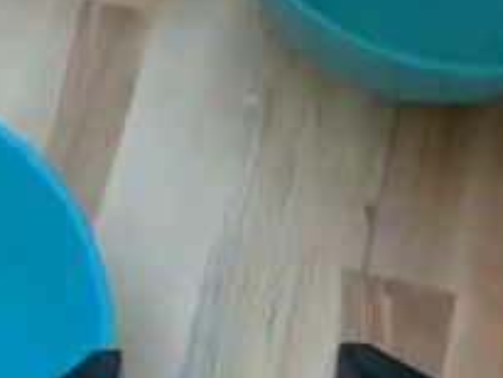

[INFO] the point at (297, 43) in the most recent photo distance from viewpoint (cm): 27.4
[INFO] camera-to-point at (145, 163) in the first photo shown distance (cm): 29.8
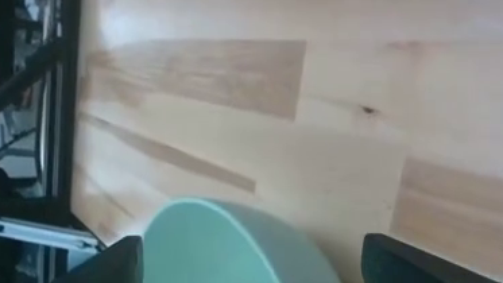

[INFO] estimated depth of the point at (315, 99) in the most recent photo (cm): 25.1
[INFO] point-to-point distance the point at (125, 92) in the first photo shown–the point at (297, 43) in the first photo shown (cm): 7.2
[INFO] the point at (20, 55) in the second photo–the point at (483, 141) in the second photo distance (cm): 85.0
